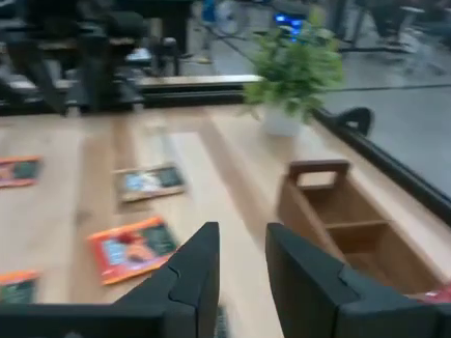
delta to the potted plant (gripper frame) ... Right: 4 inches, up: 2 inches, forward: 15 inches
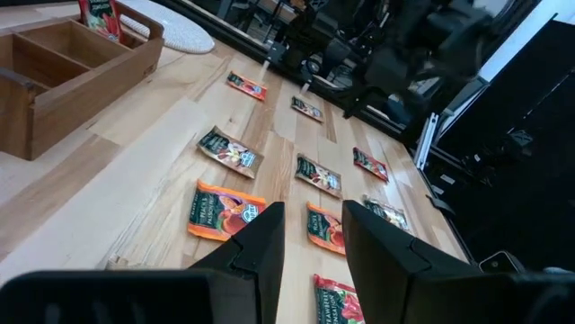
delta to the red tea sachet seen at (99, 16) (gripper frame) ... Left: 9 inches, up: 4 inches, forward: 11 inches
